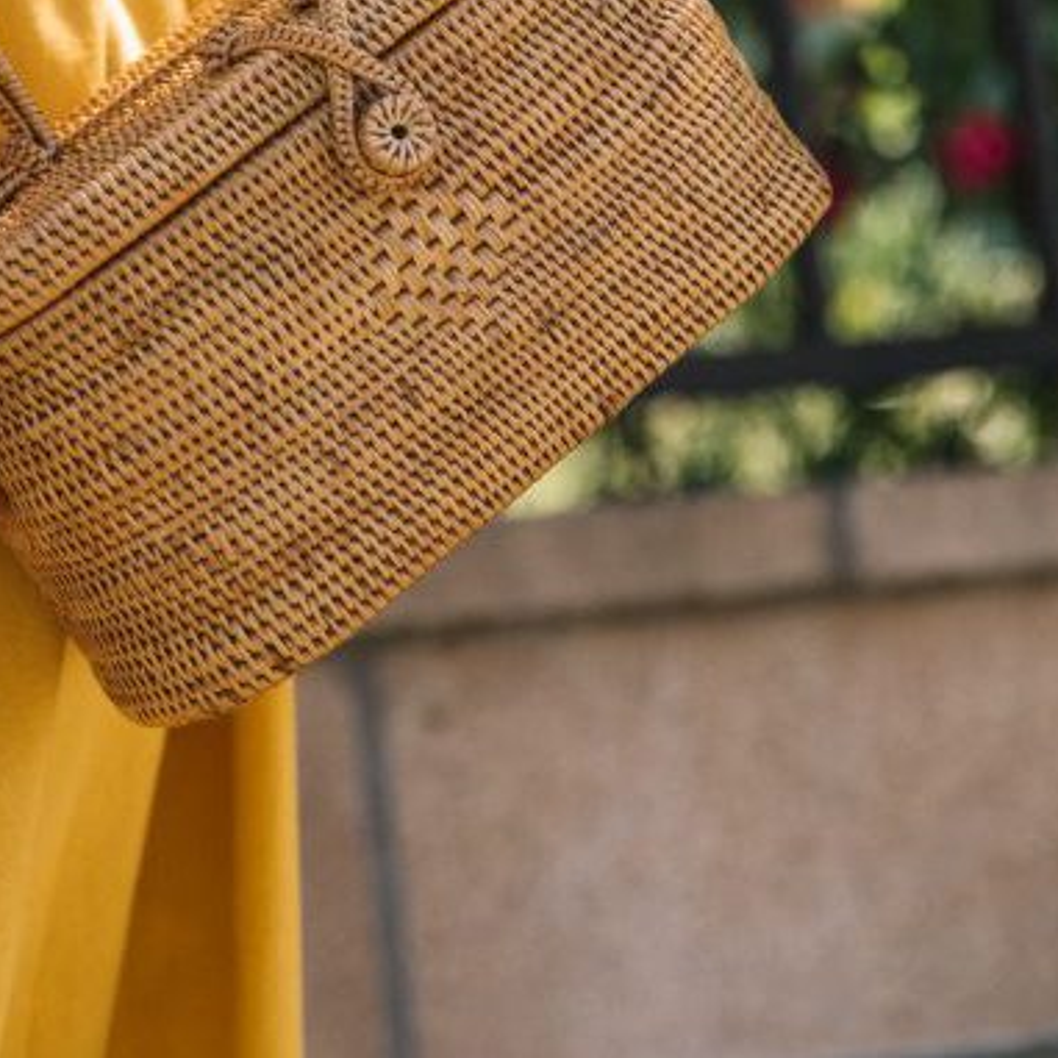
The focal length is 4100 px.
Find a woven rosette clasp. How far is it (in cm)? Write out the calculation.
Location: (345, 73)
Edges: (240, 18), (429, 168)
Apparent size = √((429 − 240)² + (168 − 18)²) = 241 px
Actual size ≈ 5.6 cm
Depth = focal length × actual size / apparent size = 4100 × 5.6 / 241 = 95.3 cm
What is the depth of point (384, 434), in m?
0.958
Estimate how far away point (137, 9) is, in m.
1.065
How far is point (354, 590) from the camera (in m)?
0.961
